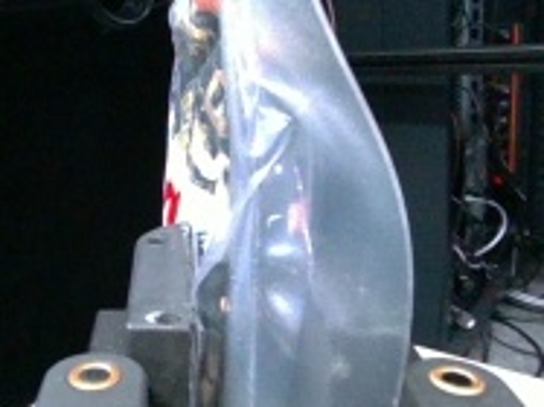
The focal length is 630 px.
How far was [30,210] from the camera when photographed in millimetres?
1064

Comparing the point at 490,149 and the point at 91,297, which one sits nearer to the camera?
the point at 91,297

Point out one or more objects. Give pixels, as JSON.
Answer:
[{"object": "bag", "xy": [286, 231]}]

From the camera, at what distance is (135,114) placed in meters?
1.26

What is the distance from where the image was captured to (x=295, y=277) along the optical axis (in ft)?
0.22

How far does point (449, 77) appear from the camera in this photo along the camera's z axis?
4.048 ft

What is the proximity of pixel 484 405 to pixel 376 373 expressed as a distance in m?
0.01

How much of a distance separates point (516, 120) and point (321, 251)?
1805 mm

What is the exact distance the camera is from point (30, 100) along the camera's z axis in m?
1.05

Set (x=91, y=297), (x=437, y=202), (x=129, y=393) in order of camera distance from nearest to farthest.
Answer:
(x=129, y=393) → (x=91, y=297) → (x=437, y=202)

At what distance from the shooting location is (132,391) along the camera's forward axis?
6.7 cm

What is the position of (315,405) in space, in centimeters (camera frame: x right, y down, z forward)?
(0.4, 2.2, 6.9)

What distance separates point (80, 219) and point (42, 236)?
0.307 ft

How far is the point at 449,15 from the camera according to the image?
120.3 cm

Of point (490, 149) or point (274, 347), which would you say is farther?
point (490, 149)

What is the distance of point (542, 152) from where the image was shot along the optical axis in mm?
1750

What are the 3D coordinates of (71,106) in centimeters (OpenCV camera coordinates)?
(-36.8, -17.9, 112.5)
